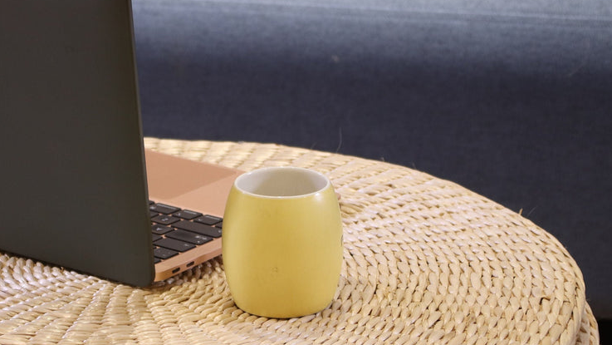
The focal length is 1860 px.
### Can you tell how far point 419,254 is from the camera?
roughly 1.26m

### camera to the yellow ceramic mug distance pls
roughly 1.15m

### Quick one: depth of point 483,87?
roughly 1.64m

### From where this photo was taken, how far away is point 236,323?
roughly 1.17m

### Distance of point 59,287 from the lens?
roughly 1.23m

